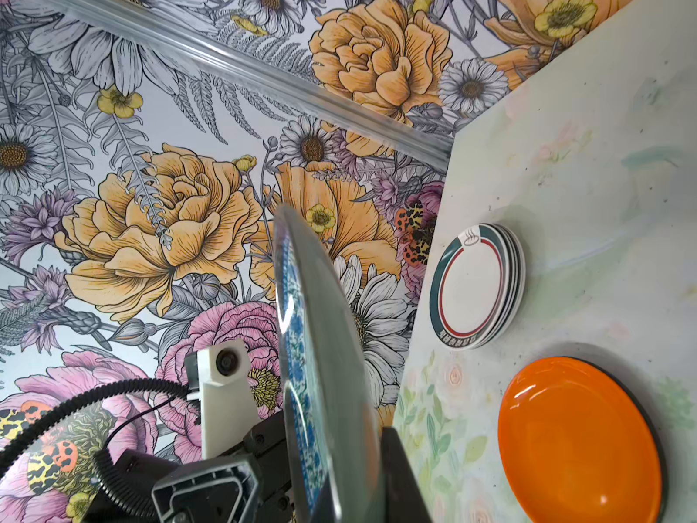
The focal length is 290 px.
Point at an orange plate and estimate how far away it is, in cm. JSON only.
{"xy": [578, 451], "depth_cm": 27.2}
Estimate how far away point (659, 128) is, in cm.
27.8
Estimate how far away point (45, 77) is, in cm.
51.3
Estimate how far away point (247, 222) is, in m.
0.61
